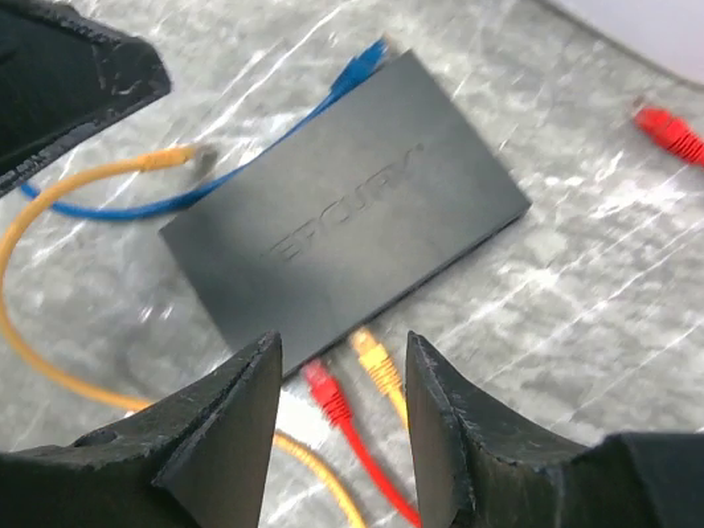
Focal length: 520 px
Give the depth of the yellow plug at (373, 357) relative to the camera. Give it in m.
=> 0.249 meters
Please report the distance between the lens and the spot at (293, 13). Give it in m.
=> 0.305 meters
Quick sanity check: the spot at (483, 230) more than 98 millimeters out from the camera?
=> Yes
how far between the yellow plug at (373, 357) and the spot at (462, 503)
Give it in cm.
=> 18.5 centimeters
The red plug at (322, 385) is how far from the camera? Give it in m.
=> 0.252 meters
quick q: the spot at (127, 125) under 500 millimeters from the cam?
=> Yes
